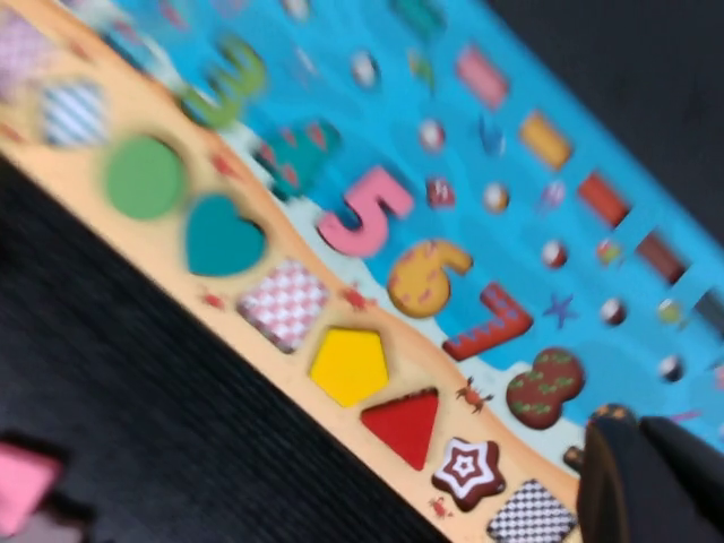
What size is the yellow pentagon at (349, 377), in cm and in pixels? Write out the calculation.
Real size ≈ 3.5 cm
Opposite edges: (349, 329), (349, 406)
Apparent size = 406 - 329 = 77 px
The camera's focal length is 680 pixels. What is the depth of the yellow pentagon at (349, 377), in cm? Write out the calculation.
Distance from the camera = focal length × real size / apparent size = 680 × 3.5 / 77 = 30.9 cm
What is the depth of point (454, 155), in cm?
30.8
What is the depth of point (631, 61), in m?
0.309
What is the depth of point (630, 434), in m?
0.103
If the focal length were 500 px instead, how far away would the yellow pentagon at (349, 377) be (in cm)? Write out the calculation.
Distance from the camera = focal length × real size / apparent size = 500 × 3.5 / 77 = 22.7 cm
